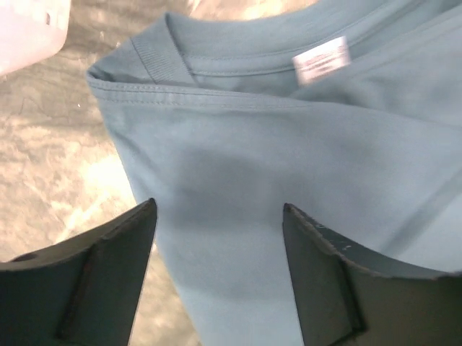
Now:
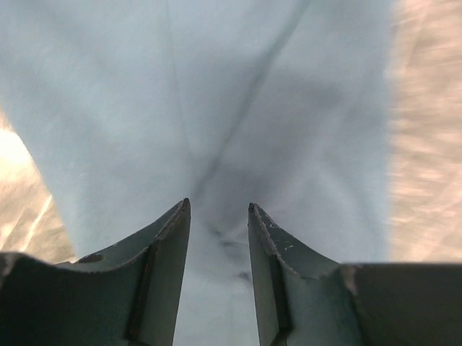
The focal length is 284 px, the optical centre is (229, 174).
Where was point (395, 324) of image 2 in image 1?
on the gripper
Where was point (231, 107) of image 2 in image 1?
hidden
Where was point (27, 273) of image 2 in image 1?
on the gripper
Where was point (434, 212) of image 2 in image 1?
out of view
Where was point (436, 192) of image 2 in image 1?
out of view
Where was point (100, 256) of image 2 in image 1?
on the gripper
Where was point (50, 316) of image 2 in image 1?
on the gripper
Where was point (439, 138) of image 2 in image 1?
out of view
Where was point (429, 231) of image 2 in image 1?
out of view
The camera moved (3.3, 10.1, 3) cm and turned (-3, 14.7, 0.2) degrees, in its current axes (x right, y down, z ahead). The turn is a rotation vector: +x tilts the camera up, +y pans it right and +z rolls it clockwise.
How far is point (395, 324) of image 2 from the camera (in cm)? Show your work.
Same point in image 1: it moves with the camera, so can't triangulate
Depth by eye ≈ 3.0 cm
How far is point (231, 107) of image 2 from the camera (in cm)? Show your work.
Same point in image 1: hidden, so can't triangulate
Depth by eye ≈ 18.4 cm
